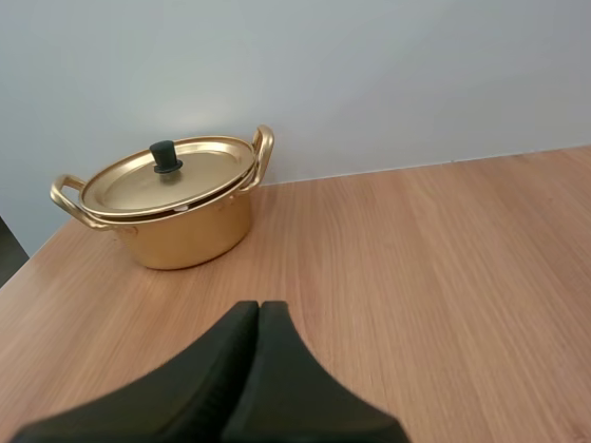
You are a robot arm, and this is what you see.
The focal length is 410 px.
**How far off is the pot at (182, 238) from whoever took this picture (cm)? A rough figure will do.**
36 centimeters.

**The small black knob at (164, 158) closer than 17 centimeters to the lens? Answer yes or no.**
No.

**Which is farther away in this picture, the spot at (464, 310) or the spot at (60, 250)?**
The spot at (60, 250).

